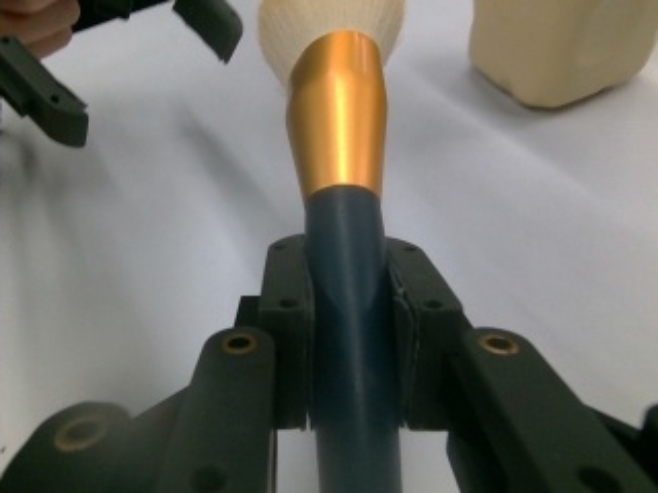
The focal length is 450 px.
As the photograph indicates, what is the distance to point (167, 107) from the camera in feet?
1.072

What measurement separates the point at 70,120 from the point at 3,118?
27.0cm

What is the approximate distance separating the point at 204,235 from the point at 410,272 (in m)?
0.178

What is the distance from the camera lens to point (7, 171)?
30.3 cm

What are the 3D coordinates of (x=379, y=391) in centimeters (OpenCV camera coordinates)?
(0.9, 2.5, 7.9)

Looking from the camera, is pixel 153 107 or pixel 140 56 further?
pixel 140 56

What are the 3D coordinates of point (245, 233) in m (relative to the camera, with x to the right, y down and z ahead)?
(-0.046, -0.007, 0.241)

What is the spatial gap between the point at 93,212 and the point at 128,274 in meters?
0.062

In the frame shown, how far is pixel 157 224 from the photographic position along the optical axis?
0.253 meters

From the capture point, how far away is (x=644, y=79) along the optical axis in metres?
0.277

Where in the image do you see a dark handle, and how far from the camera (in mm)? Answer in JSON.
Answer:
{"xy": [350, 309], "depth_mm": 83}

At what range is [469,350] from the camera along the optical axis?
0.226 feet

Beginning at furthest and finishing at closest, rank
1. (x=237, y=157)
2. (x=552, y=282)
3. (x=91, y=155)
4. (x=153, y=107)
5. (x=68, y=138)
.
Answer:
(x=153, y=107)
(x=91, y=155)
(x=237, y=157)
(x=552, y=282)
(x=68, y=138)

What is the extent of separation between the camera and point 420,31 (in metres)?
0.345

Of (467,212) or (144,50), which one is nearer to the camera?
(467,212)

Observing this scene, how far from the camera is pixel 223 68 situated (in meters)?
0.350

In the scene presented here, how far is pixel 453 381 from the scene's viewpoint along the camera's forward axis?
7.0 cm

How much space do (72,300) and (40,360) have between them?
0.109ft
